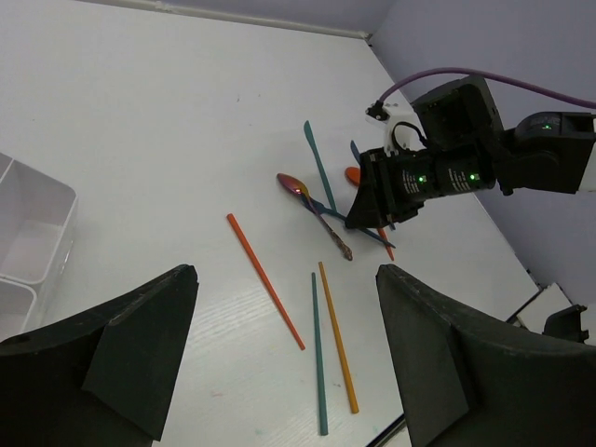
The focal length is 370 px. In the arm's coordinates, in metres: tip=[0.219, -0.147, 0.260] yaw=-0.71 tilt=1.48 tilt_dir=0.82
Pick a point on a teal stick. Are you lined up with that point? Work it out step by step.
Teal stick: at (315, 304)
Spot straight below the gripper: (172, 380)
Offset right in the picture ≈ 0.156 m
Offset up in the picture ≈ 0.104 m
Picture right, in the arm's axes = (cos(yaw), sin(yaw)) = (cos(-0.71), sin(-0.71)) = (0.758, -0.652)
Picture up, in the arm's axes = (-sin(yaw), cos(yaw)) = (0.652, 0.758)
Move = offset right · picture right + offset up · picture up = 0.156 · (0.758, -0.652) + 0.104 · (0.652, 0.758) = (0.186, -0.023) m
New position = tip + move = (0.219, -0.147) + (0.186, -0.023) = (0.405, -0.170) m
Length of the move = √(0.186² + (-0.023)²) = 0.187 m
Lined up (within 0.02 m)? 0.187 ≥ 0.02, so no
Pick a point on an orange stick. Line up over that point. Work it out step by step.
Orange stick: at (230, 218)
Spot straight below the gripper: (172, 380)
Offset right in the picture ≈ 0.034 m
Offset up in the picture ≈ 0.194 m
Picture right, in the arm's axes = (cos(yaw), sin(yaw)) = (cos(-0.71), sin(-0.71)) = (0.758, -0.652)
Picture up, in the arm's axes = (-sin(yaw), cos(yaw)) = (0.652, 0.758)
Move = offset right · picture right + offset up · picture up = 0.034 · (0.758, -0.652) + 0.194 · (0.652, 0.758) = (0.152, 0.125) m
New position = tip + move = (0.219, -0.147) + (0.152, 0.125) = (0.371, -0.022) m
Length of the move = √(0.152² + 0.125²) = 0.197 m
Lined up to begin with (within 0.02 m)? 0.197 ≥ 0.02, so no
